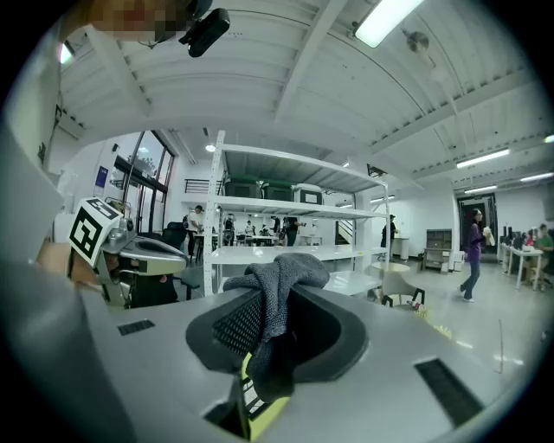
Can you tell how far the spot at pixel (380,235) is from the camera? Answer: 412.3 cm
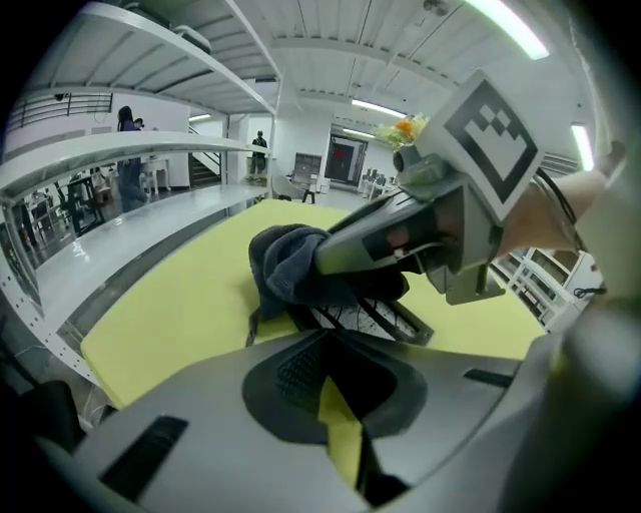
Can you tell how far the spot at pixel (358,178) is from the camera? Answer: 540.4 cm
